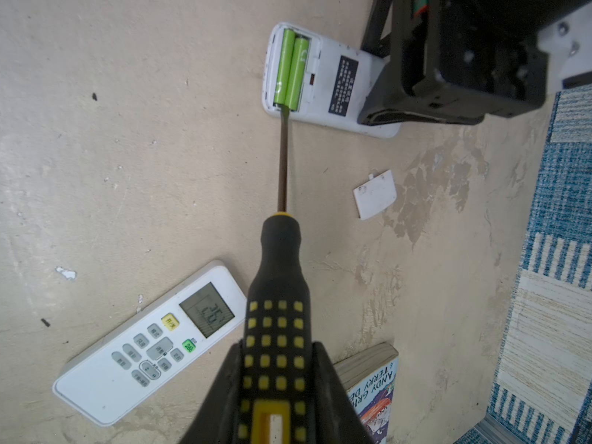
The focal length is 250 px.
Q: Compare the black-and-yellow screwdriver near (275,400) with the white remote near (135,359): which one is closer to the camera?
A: the black-and-yellow screwdriver
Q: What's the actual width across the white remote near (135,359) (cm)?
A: 5.5cm
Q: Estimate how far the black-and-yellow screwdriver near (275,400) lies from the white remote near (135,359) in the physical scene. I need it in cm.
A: 15.4cm
